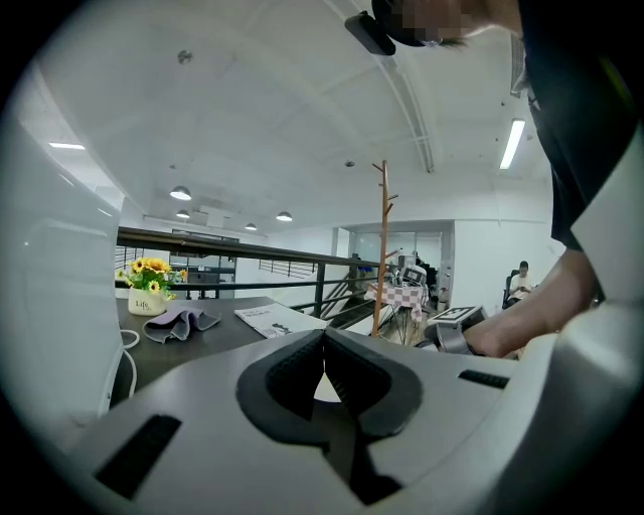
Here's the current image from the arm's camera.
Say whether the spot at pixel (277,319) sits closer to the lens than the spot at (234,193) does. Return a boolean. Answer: true
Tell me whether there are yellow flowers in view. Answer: Yes, there are.
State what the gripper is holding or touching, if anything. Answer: The gripper isn't holding anything.
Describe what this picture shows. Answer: A wide-angle view past a gripper's dark jaws shows a dark table with a pot of yellow flowers, a grey cloth and a printed booklet, with a person leaning in at the right and a white room with railings and a wooden coat stand behind.
